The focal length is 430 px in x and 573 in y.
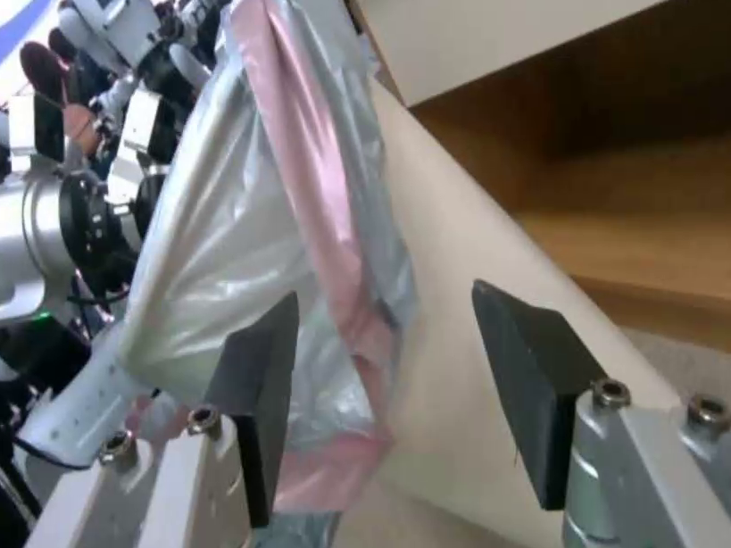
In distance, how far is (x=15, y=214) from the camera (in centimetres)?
34.0

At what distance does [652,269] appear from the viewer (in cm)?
46.3

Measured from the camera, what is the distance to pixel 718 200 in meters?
0.462

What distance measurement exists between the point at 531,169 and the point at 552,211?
0.380ft

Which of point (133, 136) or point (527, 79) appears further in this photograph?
point (527, 79)

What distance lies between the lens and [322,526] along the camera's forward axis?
61.8 centimetres

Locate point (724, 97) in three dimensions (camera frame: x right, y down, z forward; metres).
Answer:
(0.446, -0.165, 0.549)

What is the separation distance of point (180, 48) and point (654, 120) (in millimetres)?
2087

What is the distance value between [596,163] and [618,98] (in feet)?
0.420

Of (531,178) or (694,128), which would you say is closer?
(694,128)

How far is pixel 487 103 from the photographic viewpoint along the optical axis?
26.45 inches

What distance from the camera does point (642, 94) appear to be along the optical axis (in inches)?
26.04

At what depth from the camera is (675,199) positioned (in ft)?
1.636

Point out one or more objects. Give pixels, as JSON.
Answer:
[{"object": "trash can", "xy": [319, 373]}]

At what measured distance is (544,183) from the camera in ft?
2.248

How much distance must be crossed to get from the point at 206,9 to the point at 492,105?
2.004 m

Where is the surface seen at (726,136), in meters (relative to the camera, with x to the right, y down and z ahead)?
(0.415, -0.119, 0.507)

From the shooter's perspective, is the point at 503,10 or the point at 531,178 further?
the point at 531,178
